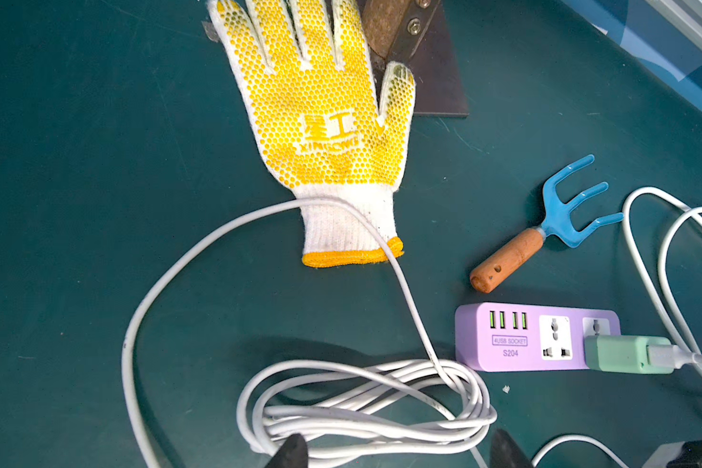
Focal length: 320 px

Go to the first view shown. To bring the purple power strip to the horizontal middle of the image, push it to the left.
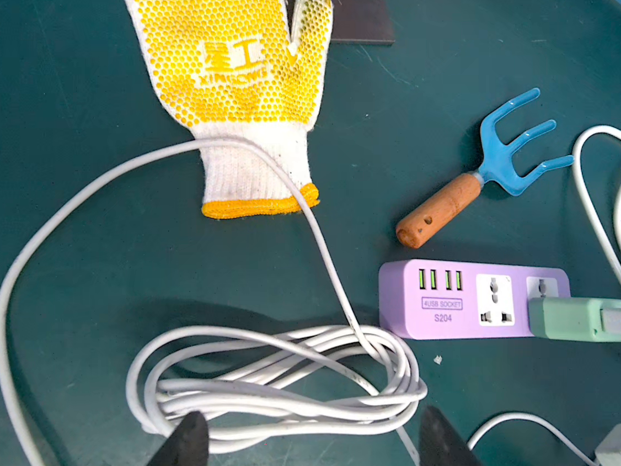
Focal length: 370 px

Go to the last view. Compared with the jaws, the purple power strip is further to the right in the image.
